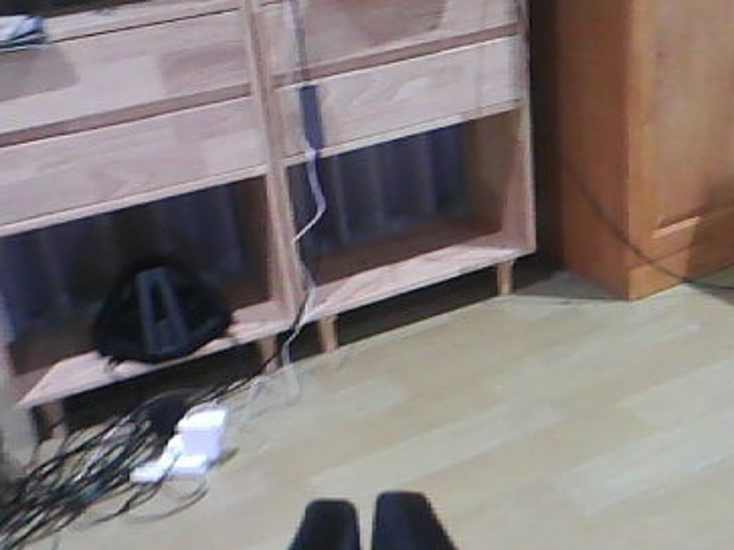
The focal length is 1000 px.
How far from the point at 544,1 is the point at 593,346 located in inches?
29.63

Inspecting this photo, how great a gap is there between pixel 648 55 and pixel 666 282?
51.9cm

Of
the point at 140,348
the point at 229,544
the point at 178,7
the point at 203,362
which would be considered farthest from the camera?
the point at 203,362

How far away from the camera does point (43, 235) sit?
2.148 meters

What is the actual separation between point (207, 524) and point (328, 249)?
2.940ft

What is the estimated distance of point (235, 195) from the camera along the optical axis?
2239 mm

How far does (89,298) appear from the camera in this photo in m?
2.237

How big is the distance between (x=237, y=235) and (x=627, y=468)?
105.1 cm

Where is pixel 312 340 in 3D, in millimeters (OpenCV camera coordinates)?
(-121, 146, 2204)

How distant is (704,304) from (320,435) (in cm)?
89.9

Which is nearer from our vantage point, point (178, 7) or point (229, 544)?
point (229, 544)

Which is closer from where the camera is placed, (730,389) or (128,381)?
(730,389)

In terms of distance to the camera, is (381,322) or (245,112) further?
(381,322)

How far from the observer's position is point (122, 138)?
1.796 metres

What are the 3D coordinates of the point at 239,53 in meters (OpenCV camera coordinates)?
(-0.231, -0.401, 1.838)

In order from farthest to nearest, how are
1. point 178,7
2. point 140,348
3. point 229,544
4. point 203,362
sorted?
point 203,362 > point 140,348 > point 178,7 > point 229,544

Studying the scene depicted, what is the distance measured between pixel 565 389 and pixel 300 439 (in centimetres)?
51.7

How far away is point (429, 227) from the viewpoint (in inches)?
96.74

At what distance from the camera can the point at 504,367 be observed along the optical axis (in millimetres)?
2024

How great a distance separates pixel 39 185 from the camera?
1.759m

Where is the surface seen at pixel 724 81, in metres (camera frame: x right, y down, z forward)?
(0.754, -0.406, 2.144)

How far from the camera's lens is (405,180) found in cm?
250.6

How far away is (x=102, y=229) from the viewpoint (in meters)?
2.197
